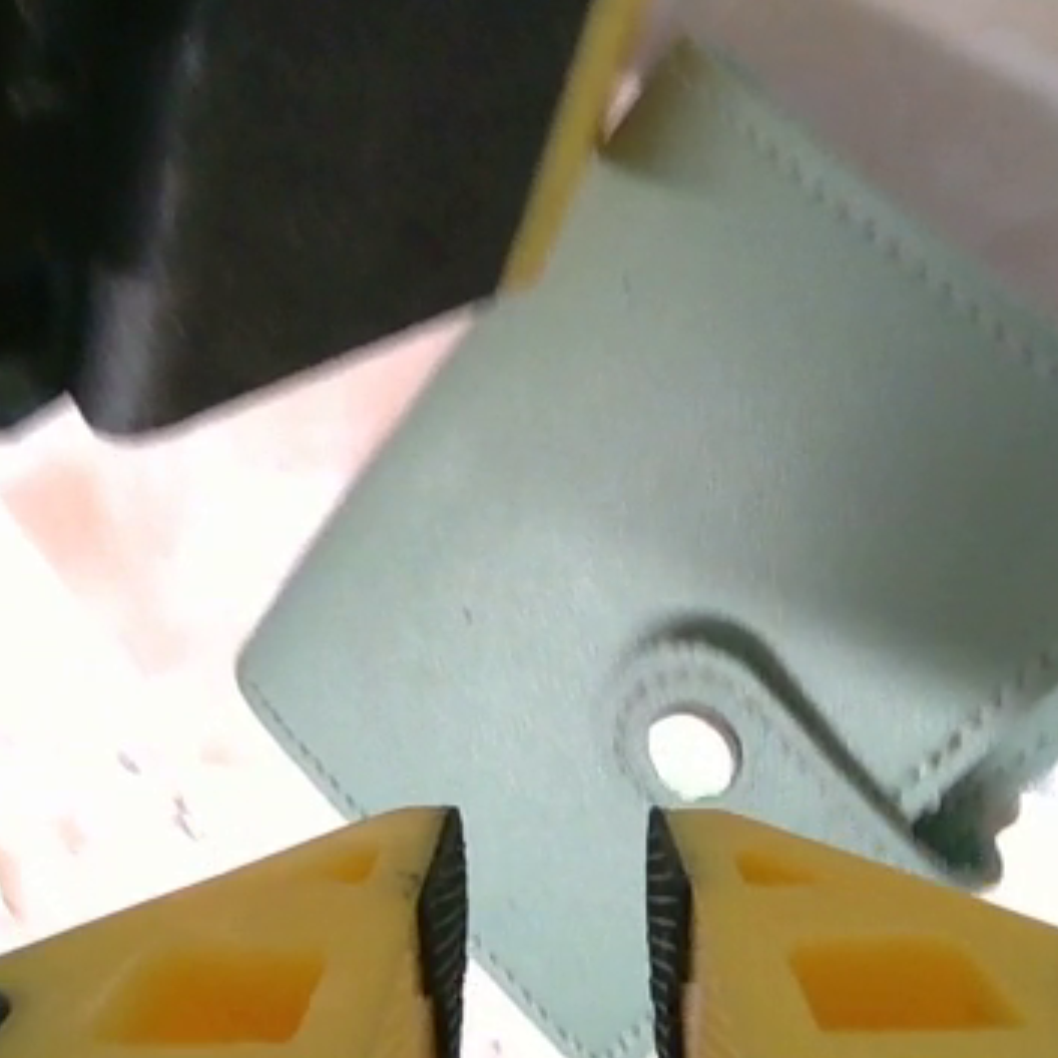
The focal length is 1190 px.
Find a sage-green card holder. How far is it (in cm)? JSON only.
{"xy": [791, 467], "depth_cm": 12.0}
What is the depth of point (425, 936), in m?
0.077
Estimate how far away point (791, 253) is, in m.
0.116
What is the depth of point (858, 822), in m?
0.122
